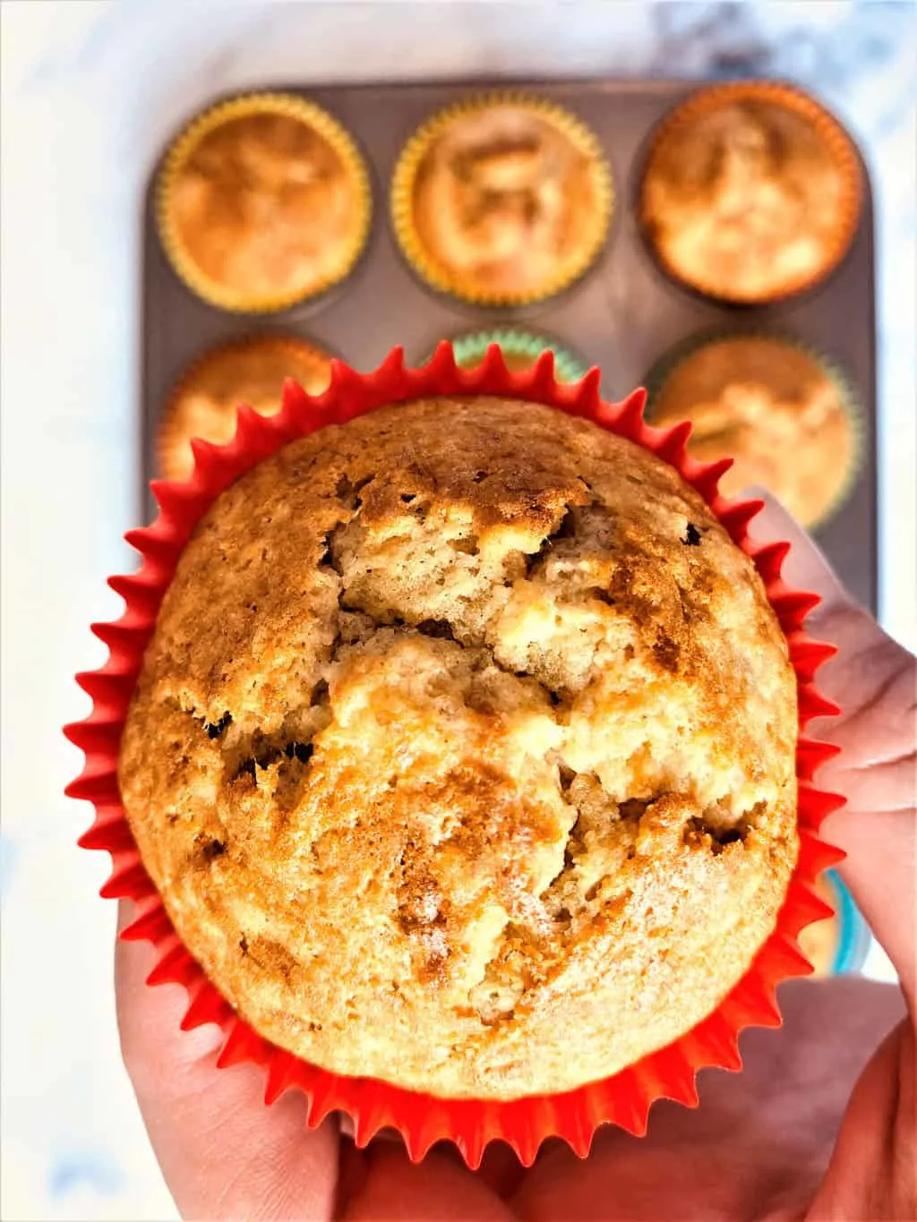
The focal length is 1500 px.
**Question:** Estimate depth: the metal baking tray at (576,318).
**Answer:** 54.9 cm

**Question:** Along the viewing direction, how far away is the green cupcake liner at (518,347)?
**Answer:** 53.9 cm

